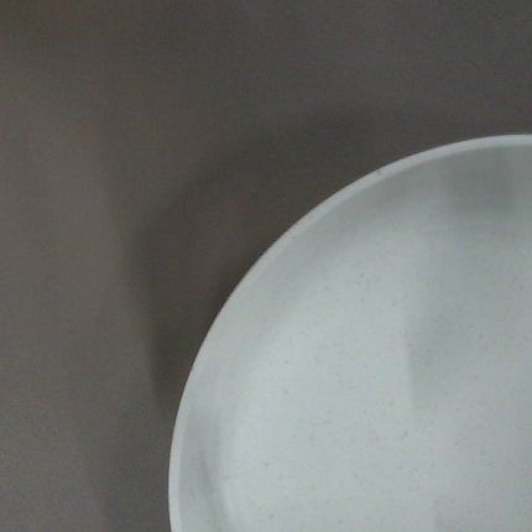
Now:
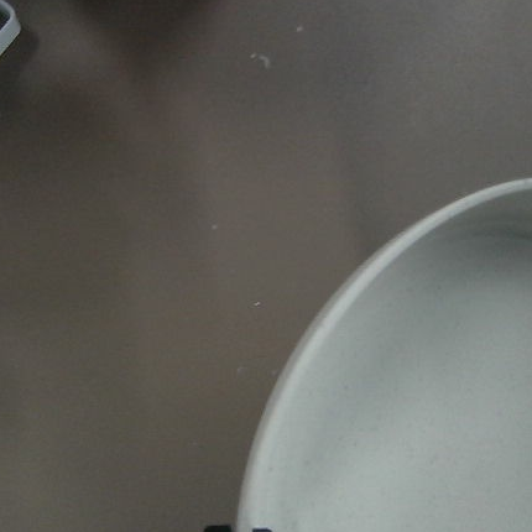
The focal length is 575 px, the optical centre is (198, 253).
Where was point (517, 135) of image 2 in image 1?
out of view
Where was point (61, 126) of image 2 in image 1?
out of view
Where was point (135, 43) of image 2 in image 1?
out of view
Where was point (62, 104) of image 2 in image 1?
out of view
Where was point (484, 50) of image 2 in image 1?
out of view
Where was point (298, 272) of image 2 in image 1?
out of view
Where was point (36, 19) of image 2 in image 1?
out of view
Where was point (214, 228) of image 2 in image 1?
out of view
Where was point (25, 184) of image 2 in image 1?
out of view
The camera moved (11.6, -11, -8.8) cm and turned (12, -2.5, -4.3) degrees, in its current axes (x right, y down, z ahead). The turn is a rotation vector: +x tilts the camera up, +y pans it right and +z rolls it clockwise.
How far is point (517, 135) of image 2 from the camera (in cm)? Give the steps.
In image 1: out of view, so can't triangulate
Estimated depth: about 29.6 cm
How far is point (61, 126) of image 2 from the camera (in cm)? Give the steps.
In image 1: out of view, so can't triangulate
Estimated depth: about 28.6 cm
